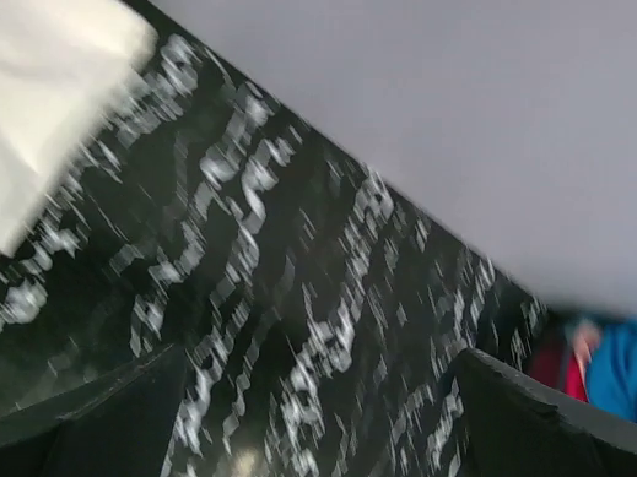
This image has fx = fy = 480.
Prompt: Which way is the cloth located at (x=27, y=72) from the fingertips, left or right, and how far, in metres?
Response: left by 0.209 m

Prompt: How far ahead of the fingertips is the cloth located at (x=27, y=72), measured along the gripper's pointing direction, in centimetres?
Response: 25.3 cm

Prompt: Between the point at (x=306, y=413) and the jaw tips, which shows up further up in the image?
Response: the jaw tips

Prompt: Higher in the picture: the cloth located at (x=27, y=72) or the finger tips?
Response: the cloth located at (x=27, y=72)

